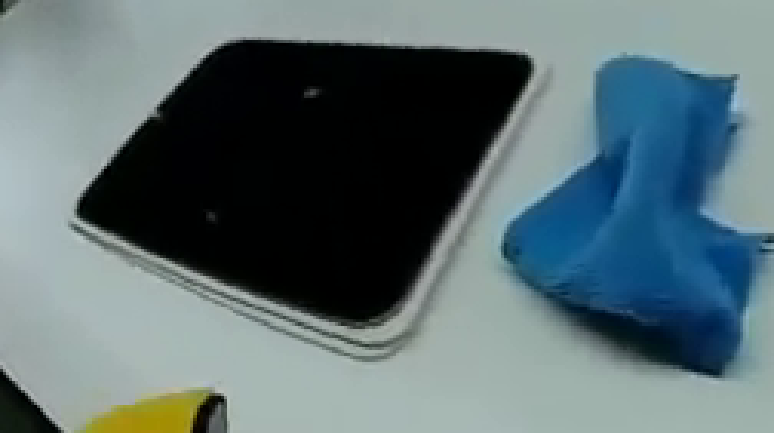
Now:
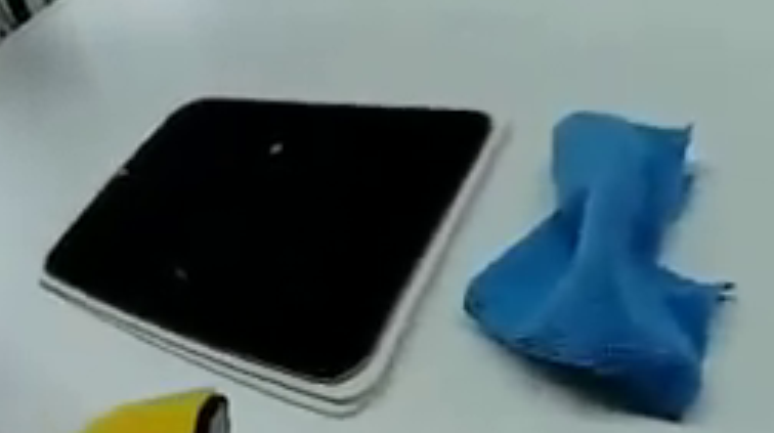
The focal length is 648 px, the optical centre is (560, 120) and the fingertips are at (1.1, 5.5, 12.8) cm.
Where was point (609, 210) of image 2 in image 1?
[652, 157]
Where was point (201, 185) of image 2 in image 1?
[236, 129]
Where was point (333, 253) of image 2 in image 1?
[368, 196]
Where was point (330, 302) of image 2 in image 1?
[363, 247]
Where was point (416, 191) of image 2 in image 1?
[454, 136]
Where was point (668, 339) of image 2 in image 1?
[708, 290]
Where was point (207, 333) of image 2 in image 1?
[238, 276]
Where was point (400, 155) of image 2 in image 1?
[439, 99]
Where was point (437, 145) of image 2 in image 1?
[476, 90]
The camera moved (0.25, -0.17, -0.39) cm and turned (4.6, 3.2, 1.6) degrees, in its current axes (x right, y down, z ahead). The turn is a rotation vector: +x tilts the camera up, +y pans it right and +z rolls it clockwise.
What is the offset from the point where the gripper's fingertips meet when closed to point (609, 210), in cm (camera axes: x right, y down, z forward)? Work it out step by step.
In image 1: (652, 157)
Lens distortion: small
Without the rotation = (652, 157) rotated by (-4.6, -3.2, -1.6) degrees = (618, 207)
Shift in x = 618 − 609 = 9 px, too small to triangulate
Depth ≈ 22.3 cm
Right of the camera = (x − centre x) × depth ÷ focal length = (609 − 560) × 22.3 ÷ 648 = 1.7 cm
Down from the camera = (y − centre y) × depth ÷ focal length = (210 − 120) × 22.3 ÷ 648 = 3.1 cm
From the fingertips = (right, down, depth) − fingertips = (1.7, 3.1, 22.3) − (1.1, 5.5, 12.8) = (0.6, -2.4, 9.5) cm
Between the fingers? no
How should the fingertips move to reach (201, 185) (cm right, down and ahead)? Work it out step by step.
In image 1: (236, 129)
Lens distortion: too large to triangulate
Depth ≈ 29.8 cm
Right of the camera ≈ -18.7 cm
Down from the camera ≈ 3.4 cm
From the fingertips = (right, down, depth) − fingertips = (-18.7, 3.4, 29.8) − (1.1, 5.5, 12.8) = (-19.8, -2.1, 17.0) cm
Between the fingers? no
